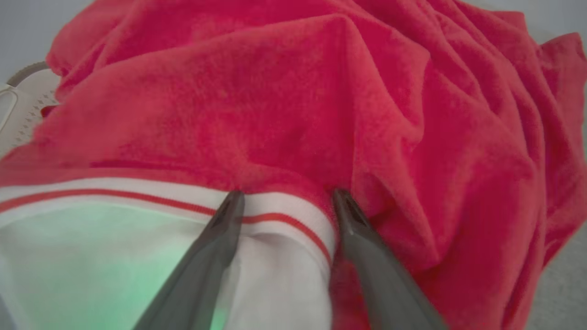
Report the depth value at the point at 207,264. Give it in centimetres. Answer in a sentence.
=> In camera coordinates, the point at 207,264 has a depth of 7.0 cm.
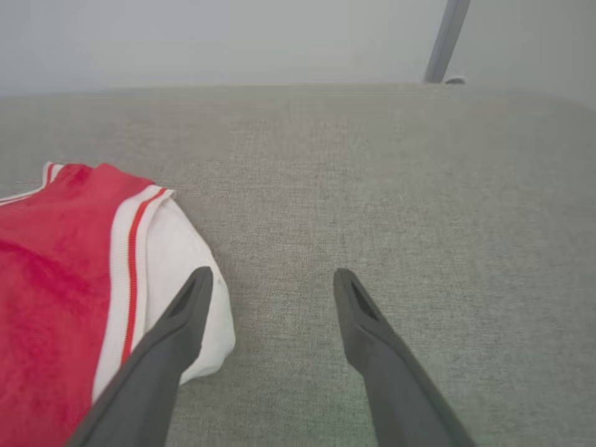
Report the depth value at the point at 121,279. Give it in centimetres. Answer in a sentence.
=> In camera coordinates, the point at 121,279 has a depth of 13.9 cm.
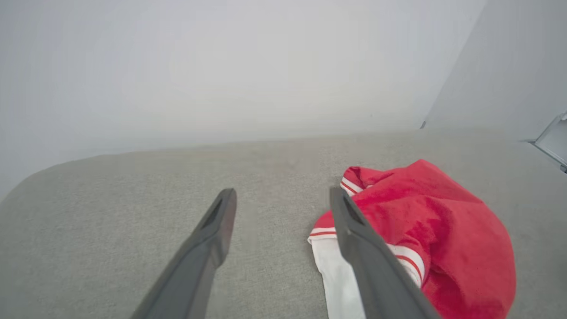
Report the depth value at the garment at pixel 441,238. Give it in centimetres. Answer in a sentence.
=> In camera coordinates, the garment at pixel 441,238 has a depth of 22.6 cm.
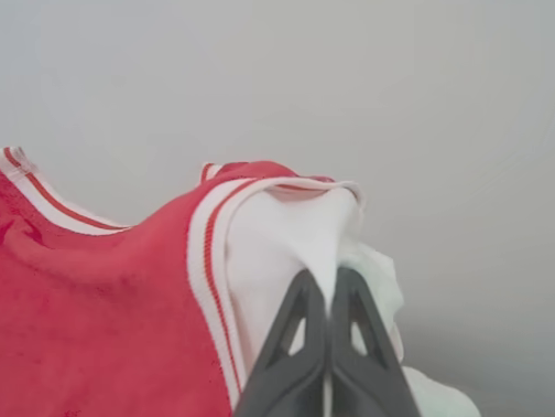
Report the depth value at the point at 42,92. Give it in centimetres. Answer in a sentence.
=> In camera coordinates, the point at 42,92 has a depth of 58.7 cm.
